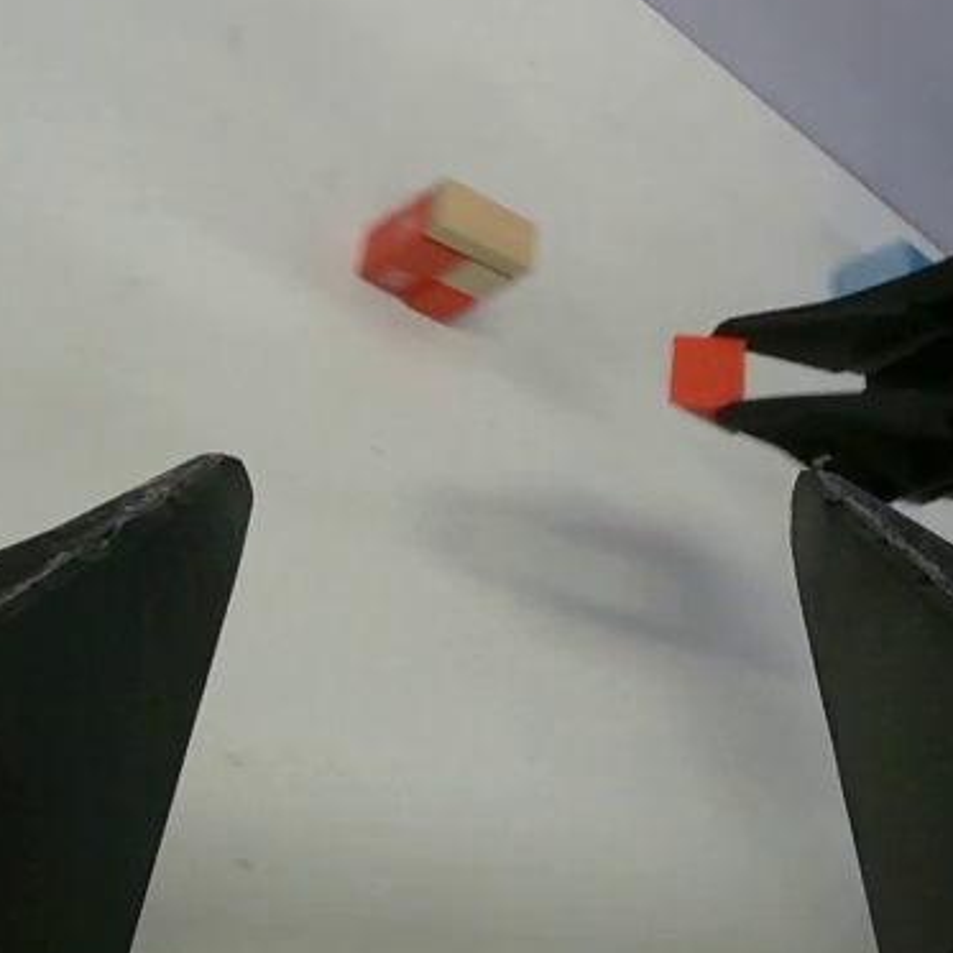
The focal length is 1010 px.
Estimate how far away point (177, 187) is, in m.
0.476
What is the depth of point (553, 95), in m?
0.693
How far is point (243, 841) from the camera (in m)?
0.409
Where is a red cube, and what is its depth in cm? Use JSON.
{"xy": [709, 376], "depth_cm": 37.0}
